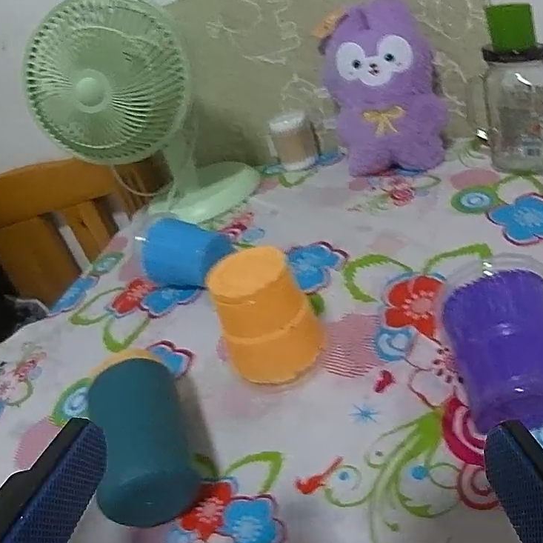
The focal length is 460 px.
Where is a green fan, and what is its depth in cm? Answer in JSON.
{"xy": [106, 61], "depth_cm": 41.5}
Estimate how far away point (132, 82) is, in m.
0.434
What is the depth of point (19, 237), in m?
0.883
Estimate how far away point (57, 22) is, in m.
0.393
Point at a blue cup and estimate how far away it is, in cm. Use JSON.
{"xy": [151, 483], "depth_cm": 21.9}
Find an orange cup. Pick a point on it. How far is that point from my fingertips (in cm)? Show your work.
Where the fingertips would meet: pixel (299, 417), depth ≈ 12.9 cm
Orange cup: pixel (270, 325), depth ≈ 28.2 cm
Forward = object depth − fingertip depth = 28.2 − 12.9 = 15.3 cm
Right of the fingertips ≈ -1.7 cm
Down from the fingertips ≈ -1.6 cm
Distance = √(forward² + right² + down²) = √(15.3² + (-1.7)² + (-1.6)²) = 15.5 cm
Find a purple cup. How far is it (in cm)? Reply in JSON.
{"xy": [501, 329], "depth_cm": 21.7}
